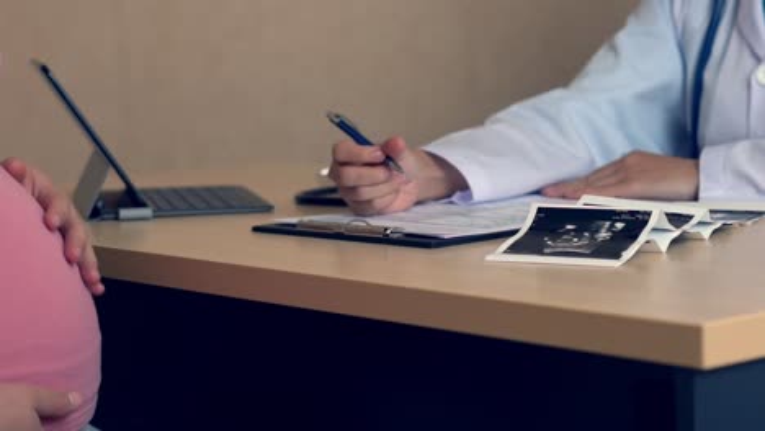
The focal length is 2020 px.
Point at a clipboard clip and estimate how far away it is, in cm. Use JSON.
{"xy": [352, 227], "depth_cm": 179.5}
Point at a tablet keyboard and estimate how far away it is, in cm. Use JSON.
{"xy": [203, 199], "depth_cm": 213.9}
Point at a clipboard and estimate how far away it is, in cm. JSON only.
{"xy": [373, 234], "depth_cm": 176.4}
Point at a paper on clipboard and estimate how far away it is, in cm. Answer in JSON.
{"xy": [443, 219], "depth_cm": 186.2}
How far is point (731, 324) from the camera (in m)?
1.353
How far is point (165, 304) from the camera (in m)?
1.997
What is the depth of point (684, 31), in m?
2.314
